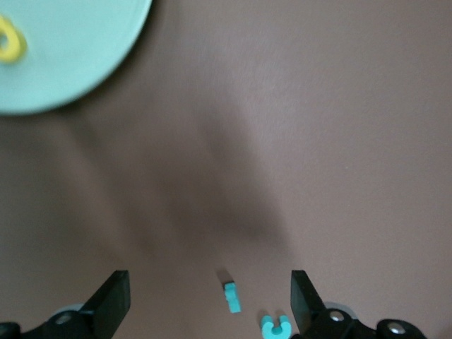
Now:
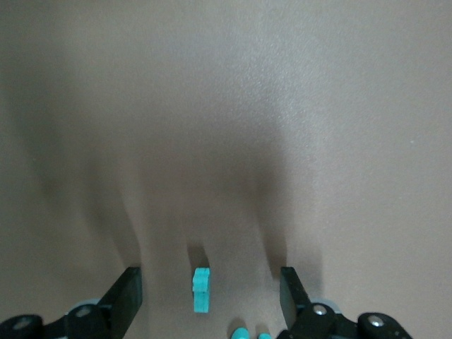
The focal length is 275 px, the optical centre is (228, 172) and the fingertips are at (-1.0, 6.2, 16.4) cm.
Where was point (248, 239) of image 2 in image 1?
[257, 256]
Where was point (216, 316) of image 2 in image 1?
[246, 312]
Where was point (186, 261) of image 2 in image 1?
[217, 281]
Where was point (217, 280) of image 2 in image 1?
[241, 289]
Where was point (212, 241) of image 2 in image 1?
[231, 265]
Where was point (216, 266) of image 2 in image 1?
[238, 280]
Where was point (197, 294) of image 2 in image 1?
[230, 301]
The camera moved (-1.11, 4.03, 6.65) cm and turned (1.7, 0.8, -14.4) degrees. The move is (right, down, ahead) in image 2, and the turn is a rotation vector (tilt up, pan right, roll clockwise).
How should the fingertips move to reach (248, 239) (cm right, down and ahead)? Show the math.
Same point in image 1: (257, 256)
Lens distortion: small, but the shift is too small to rely on once the turn is undone
Depth by eye ≈ 15.1 cm
Right of the camera = (x − centre x) × depth / focal length = (248 − 228) × 15.1 / 275 = 1.1 cm
Down from the camera = (y − centre y) × depth / focal length = (239 − 172) × 15.1 / 275 = 3.7 cm
From the fingertips = (right, down, depth) − fingertips = (1.1, 3.7, 15.1) − (-1.0, 6.2, 16.4) = (2.1, -2.5, -1.3) cm
Between the fingers? no
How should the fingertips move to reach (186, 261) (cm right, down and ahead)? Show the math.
Same point in image 1: (217, 281)
Lens distortion: small
Corrected for the turn = (217, 281) rotated by (-1.7, -0.8, 14.4) degrees = (185, 284)
Shift in y = 284 − 261 = 23 px
Pixels from centre = 284 − 172 = 112 px
Depth = (focal length × move down − pixels from centre × move ahead) / shift = (275 × 4.03 − 112 × 6.65) / 23 = (1108.25 − 744.8) / 23 = 363.45 / 23 = 15.8 cm
Right of the camera = (x − centre x) × depth / focal length = (186 − 228) × 15.8 / 275 = -2.4 cm
Down from the camera = (y − centre y) × depth / focal length = (261 − 172) × 15.8 / 275 = 5.1 cm
From the fingertips = (right, down, depth) − fingertips = (-2.4, 5.1, 15.8) − (-1.0, 6.2, 16.4) = (-1.4, -1.1, -0.6) cm
Between the fingers? maybe
